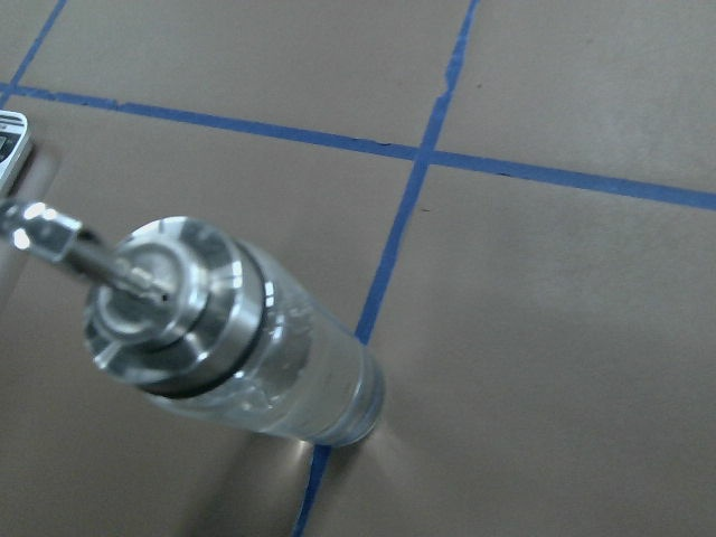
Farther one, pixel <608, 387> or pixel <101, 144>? pixel <101, 144>
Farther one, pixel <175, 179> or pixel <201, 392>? pixel <175, 179>
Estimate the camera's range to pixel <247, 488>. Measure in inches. 11 inches
